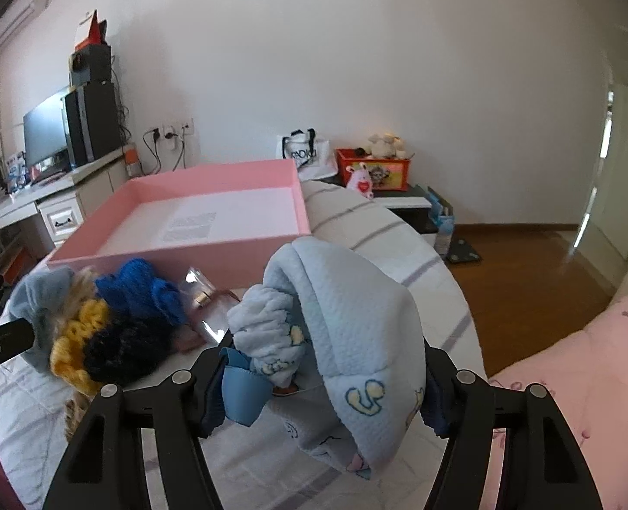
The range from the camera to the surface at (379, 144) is 118 cm.
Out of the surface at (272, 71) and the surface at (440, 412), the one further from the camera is the surface at (272, 71).
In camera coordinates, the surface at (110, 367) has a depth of 12 cm.
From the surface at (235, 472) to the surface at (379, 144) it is 131 cm.
